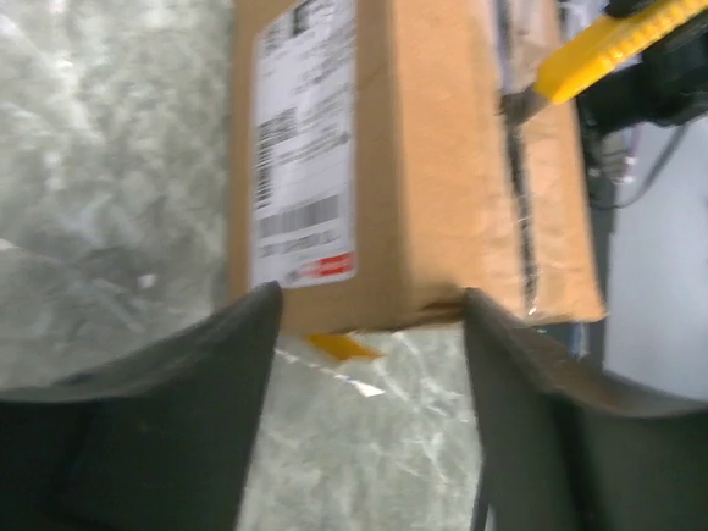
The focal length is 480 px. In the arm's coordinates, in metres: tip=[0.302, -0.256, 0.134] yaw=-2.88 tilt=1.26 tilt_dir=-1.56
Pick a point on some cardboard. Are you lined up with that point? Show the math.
Cardboard: at (435, 214)
Going straight down, the gripper lands at: (370, 297)
Gap right in the picture: about 0.012 m
Gap up in the picture: about 0.026 m
Picture right, in the arm's axes = (cos(yaw), sin(yaw)) = (cos(-2.88), sin(-2.88)) = (-0.966, -0.259)
Picture up, in the arm's axes = (-sin(yaw), cos(yaw)) = (0.259, -0.966)
Move = gap right * picture right + gap up * picture up = 0.012 * (-0.966, -0.259) + 0.026 * (0.259, -0.966) = (-0.005, -0.028) m
Goal = tip + move = (0.302, -0.256) + (-0.005, -0.028) = (0.297, -0.284) m
Distance to move = sqrt((-0.005)^2 + (-0.028)^2) = 0.028 m
Lined up (within 0.02 m)? 0.028 >= 0.02, so no
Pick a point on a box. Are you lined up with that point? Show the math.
Box: at (372, 204)
Going straight down, the gripper lands at: (370, 297)
Gap right in the picture: about -0.004 m
Gap up in the picture: about 0.029 m
Picture right, in the arm's axes = (cos(yaw), sin(yaw)) = (cos(-2.88), sin(-2.88)) = (-0.966, -0.259)
Picture up, in the arm's axes = (-sin(yaw), cos(yaw)) = (0.259, -0.966)
Move = gap right * picture right + gap up * picture up = -0.004 * (-0.966, -0.259) + 0.029 * (0.259, -0.966) = (0.011, -0.027) m
Goal = tip + move = (0.302, -0.256) + (0.011, -0.027) = (0.313, -0.283) m
Distance to move = sqrt(0.011^2 + (-0.027)^2) = 0.029 m
Lined up (within 0.02 m)? 0.029 >= 0.02, so no
